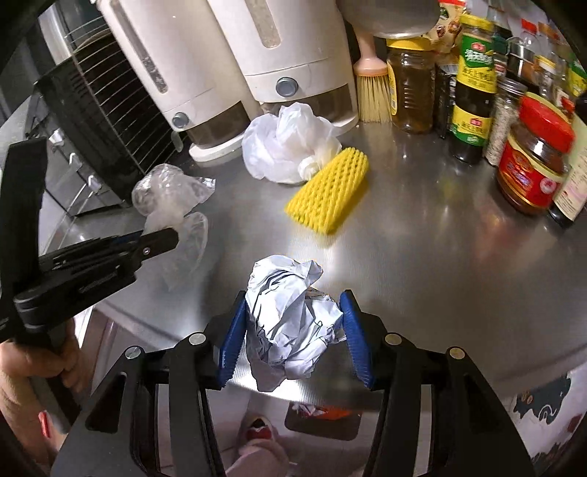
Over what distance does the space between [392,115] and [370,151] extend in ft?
0.271

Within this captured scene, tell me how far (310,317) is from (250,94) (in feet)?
1.178

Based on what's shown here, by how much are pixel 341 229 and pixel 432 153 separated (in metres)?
0.167

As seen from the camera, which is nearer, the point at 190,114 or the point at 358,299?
the point at 358,299

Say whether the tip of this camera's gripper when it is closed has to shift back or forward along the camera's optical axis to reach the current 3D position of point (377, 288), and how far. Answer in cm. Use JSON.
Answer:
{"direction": "forward", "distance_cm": 3.4}

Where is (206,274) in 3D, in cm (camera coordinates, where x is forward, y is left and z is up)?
(21.7, 8.8, -3.4)

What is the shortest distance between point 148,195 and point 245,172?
16.3 cm

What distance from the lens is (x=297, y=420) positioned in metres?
0.460

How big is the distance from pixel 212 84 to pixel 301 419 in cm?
74.3

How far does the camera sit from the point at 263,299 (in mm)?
101

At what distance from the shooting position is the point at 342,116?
0.949ft

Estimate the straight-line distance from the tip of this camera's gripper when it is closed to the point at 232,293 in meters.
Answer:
0.088

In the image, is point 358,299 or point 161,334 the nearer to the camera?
point 358,299

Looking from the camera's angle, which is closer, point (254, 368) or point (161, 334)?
point (254, 368)

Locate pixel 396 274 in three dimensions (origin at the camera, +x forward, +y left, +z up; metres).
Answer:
(0.164, -0.083, -0.027)

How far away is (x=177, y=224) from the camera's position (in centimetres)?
17.1

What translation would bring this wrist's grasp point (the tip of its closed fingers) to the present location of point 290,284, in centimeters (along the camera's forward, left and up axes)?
(-2.5, 0.2, 1.6)

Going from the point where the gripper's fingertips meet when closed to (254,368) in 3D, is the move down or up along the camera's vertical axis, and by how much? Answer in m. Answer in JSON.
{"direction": "down", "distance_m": 0.027}

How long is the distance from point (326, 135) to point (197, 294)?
0.671 feet

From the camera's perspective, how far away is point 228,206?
0.268 meters

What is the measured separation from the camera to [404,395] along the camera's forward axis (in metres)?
0.046

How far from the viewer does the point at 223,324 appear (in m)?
0.085

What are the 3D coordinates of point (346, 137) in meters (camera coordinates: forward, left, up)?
(0.287, -0.075, 0.145)

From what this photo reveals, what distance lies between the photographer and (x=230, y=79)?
0.879 feet

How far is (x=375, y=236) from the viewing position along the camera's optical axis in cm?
18.9

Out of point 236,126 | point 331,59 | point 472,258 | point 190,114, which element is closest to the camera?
point 472,258

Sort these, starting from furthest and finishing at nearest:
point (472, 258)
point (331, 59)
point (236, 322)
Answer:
point (331, 59) > point (472, 258) > point (236, 322)
